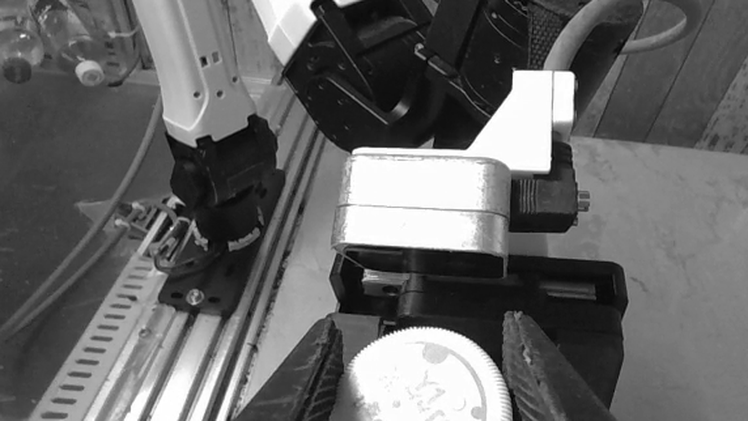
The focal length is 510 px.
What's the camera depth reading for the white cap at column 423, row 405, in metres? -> The white cap at column 423, row 405 sits about 0.079 m away.
